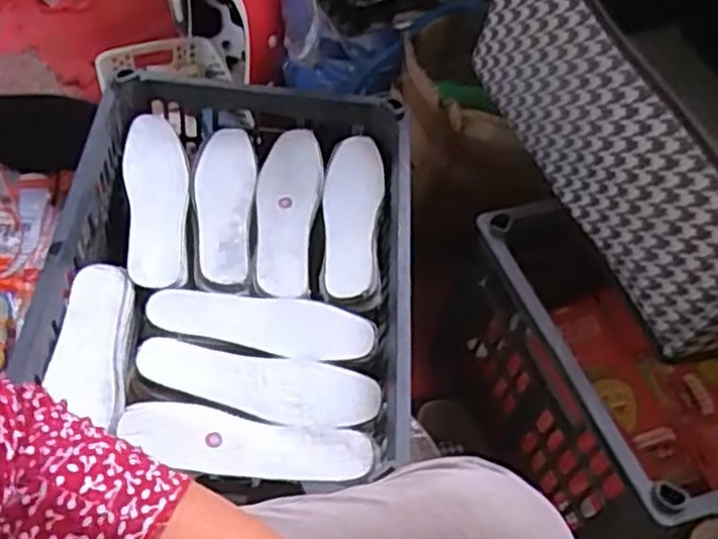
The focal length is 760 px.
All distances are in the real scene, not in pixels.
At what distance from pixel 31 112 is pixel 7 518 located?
30.03 inches

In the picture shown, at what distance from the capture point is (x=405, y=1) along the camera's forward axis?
0.955m

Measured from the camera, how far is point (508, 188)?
919mm

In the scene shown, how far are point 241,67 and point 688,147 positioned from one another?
2.605ft

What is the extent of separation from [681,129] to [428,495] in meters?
0.402

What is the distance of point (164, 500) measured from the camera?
0.317 metres

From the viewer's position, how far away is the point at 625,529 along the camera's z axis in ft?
2.341

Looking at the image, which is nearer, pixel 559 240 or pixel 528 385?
pixel 528 385

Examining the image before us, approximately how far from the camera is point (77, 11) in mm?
1411

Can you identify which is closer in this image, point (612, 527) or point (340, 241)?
point (612, 527)

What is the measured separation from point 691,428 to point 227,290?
55.5 cm

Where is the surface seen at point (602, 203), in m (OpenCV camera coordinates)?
(0.225, -0.060, 0.759)

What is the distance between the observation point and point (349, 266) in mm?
804

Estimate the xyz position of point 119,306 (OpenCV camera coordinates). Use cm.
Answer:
(-23.6, 3.6, 72.5)

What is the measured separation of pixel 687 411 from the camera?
931 millimetres

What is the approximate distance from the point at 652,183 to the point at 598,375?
0.332 m

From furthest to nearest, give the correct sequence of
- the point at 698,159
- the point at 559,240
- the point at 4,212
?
1. the point at 4,212
2. the point at 559,240
3. the point at 698,159

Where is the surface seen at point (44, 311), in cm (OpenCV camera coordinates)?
(-30.1, 4.0, 69.4)

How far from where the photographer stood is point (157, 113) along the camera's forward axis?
903mm

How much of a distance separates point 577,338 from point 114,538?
0.770 metres

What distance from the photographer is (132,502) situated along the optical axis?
311 mm

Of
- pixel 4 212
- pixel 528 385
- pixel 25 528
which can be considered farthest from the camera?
pixel 4 212

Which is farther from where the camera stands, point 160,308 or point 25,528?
point 160,308
